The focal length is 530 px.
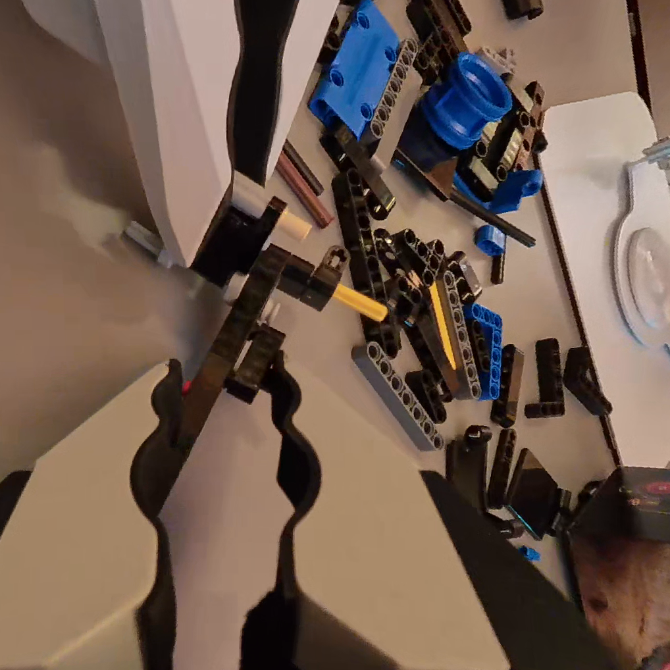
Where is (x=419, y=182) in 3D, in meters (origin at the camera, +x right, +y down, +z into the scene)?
(0.032, -0.062, 0.252)

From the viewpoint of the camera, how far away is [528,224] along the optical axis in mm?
311

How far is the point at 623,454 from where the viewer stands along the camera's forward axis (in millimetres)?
339

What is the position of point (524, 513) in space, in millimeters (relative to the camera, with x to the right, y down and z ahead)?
(85, 86, 259)

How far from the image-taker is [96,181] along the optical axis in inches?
5.75

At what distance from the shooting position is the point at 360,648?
0.205 ft

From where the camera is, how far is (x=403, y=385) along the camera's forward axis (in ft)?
0.689

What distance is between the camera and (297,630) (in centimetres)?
6.8

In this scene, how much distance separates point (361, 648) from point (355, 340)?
149mm

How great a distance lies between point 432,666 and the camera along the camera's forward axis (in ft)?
0.202

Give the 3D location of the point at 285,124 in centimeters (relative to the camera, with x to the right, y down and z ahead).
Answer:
(-1.4, -5.0, 13.8)

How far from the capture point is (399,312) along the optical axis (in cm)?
22.4

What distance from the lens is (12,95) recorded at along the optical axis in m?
0.134
